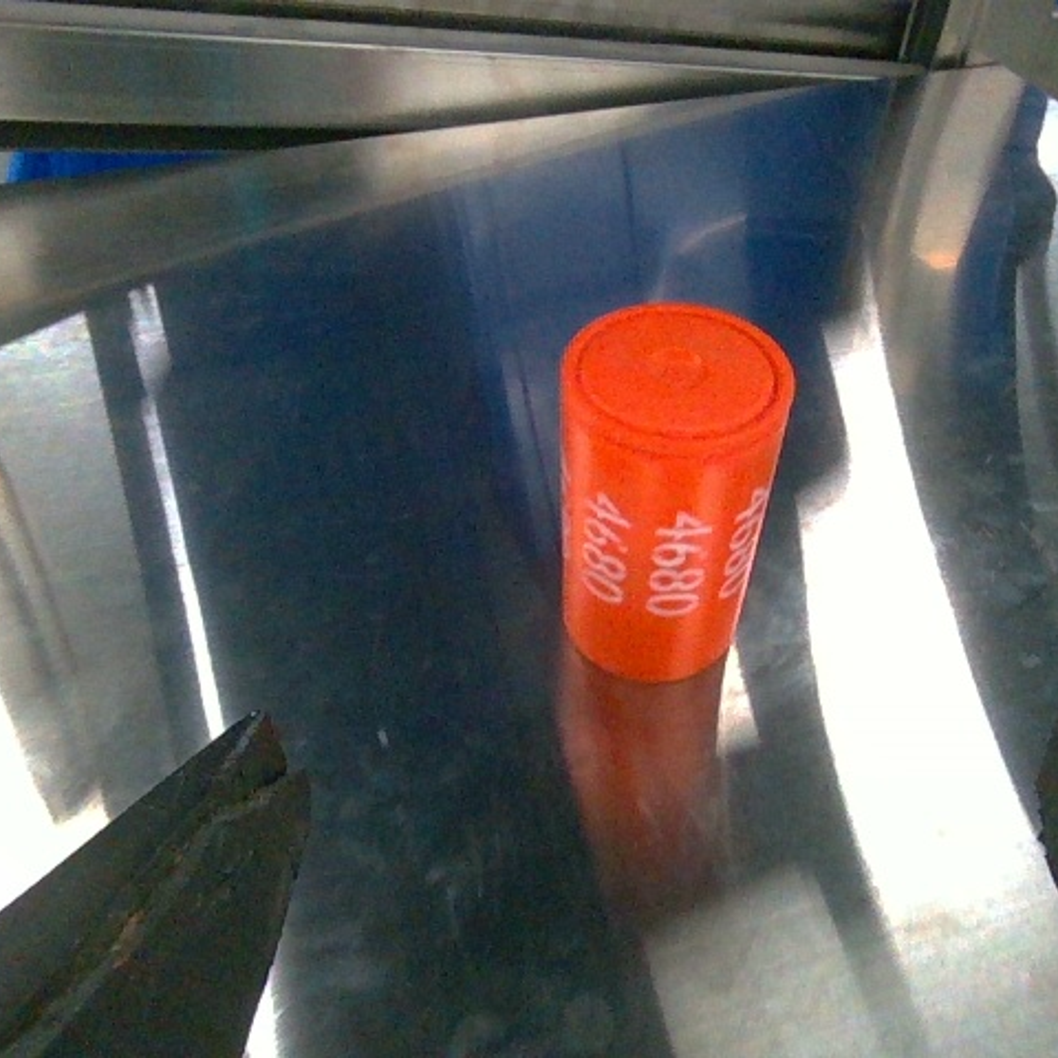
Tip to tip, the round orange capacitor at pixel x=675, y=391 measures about 3.6 inches.
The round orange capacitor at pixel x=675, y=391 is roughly 1.8 inches across.
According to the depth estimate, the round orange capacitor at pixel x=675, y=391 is 7.1 inches from the camera.
